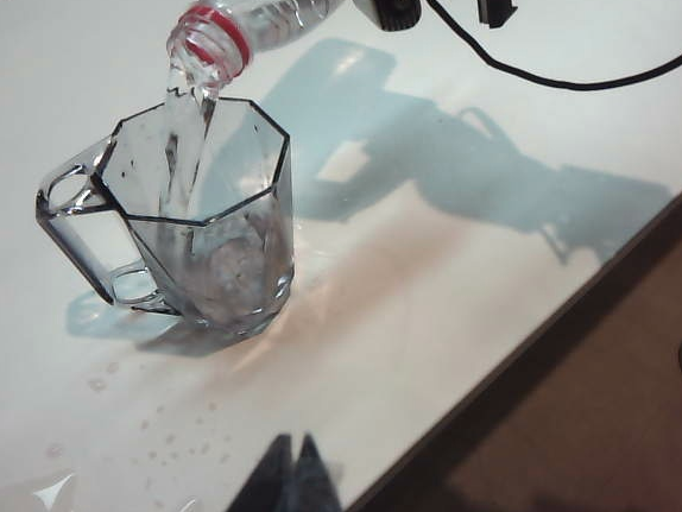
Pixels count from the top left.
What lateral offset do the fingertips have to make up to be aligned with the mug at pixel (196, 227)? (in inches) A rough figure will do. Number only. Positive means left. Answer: 2
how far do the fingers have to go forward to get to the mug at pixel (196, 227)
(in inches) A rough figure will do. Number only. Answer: 5
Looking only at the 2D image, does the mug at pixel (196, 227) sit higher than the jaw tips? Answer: yes
